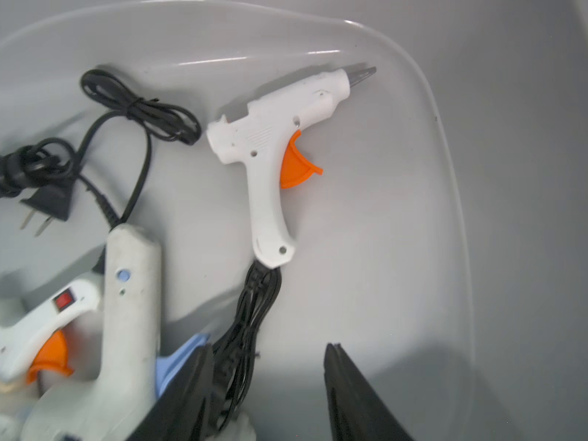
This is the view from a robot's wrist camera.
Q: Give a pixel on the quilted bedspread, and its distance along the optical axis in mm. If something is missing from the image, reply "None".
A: None
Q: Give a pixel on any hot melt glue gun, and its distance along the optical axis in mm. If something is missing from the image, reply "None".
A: [271, 152], 167 mm
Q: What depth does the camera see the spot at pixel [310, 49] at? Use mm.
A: 182 mm
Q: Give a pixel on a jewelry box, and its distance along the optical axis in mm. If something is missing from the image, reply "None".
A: None
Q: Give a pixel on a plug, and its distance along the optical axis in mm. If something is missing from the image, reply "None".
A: [45, 203], 166 mm
